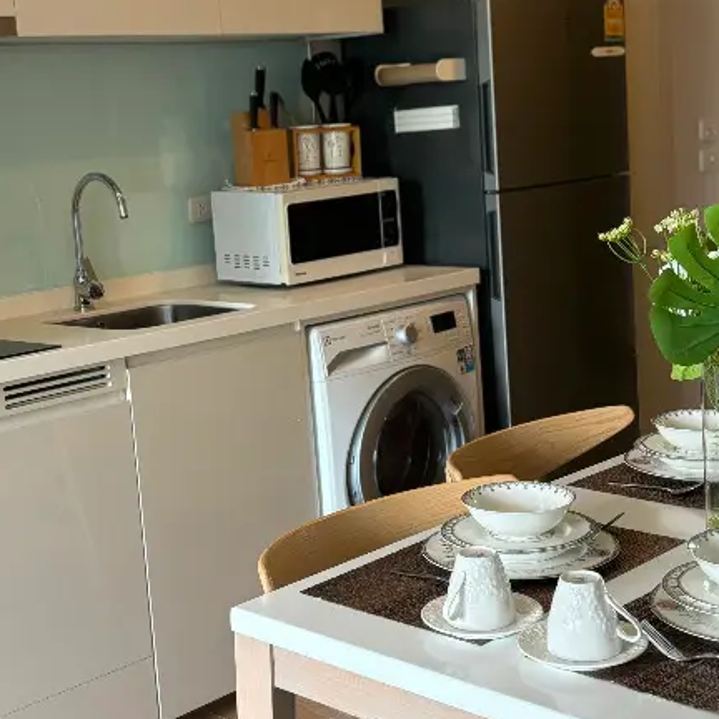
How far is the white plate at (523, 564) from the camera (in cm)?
170.5
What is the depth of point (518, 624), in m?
1.55
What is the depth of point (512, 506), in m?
1.79
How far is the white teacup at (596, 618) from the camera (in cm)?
140.8
